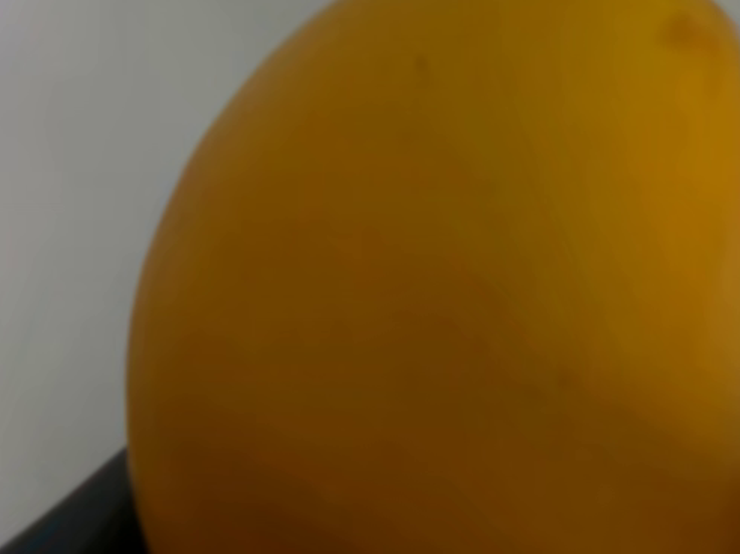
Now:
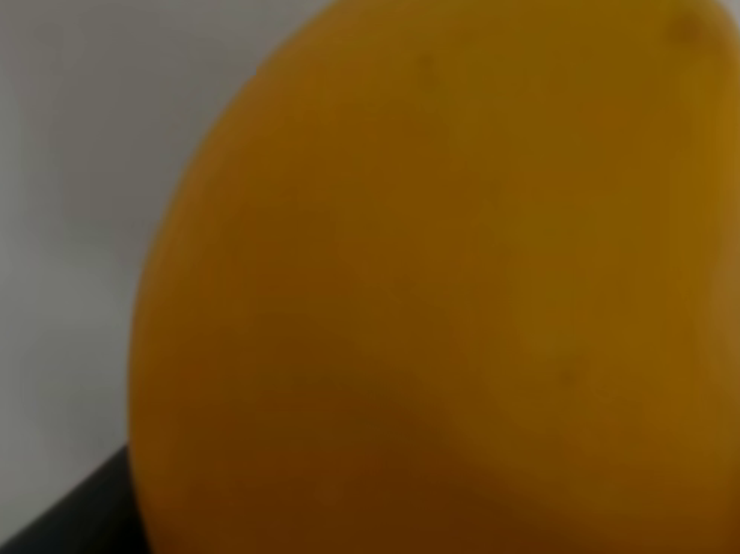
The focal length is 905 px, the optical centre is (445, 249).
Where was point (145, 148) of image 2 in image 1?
[139, 205]
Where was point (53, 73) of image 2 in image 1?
[103, 180]
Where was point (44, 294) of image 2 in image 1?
[101, 270]
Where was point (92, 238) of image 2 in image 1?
[119, 244]
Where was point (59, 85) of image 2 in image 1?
[105, 185]
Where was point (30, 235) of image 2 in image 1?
[95, 246]
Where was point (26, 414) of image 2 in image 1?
[94, 324]
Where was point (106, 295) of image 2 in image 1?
[126, 268]
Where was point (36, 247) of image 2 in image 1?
[97, 250]
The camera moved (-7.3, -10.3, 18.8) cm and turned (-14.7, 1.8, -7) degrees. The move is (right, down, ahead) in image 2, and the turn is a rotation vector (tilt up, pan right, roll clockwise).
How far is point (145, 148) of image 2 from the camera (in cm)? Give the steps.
In image 1: (139, 205)
Lens distortion: small
Without the rotation = (139, 205) rotated by (14.7, -1.8, 7) degrees = (113, -80)
Disparity in y = -80 − 148 = -228 px
Pixels from centre = -80 − 249 = -329 px
Depth = (focal length × move down − pixels from centre × move ahead) / disparity = (905 × (-10.3) − (-329) × 18.8) / (-228) = (-9321.5 − (-6185.2)) / (-228) = -3136.3 / (-228) = 13.8 cm
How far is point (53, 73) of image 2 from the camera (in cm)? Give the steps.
In image 1: (103, 180)
Lens distortion: small
Without the rotation = (103, 180) rotated by (14.7, -1.8, 7) degrees = (74, -113)
Disparity in y = -113 − 73 = -186 px
Pixels from centre = -113 − 249 = -362 px
Depth = (focal length × move down − pixels from centre × move ahead) / disparity = (905 × (-10.3) − (-362) × 18.8) / (-186) = (-9321.5 − (-6805.6)) / (-186) = -2515.9 / (-186) = 13.5 cm
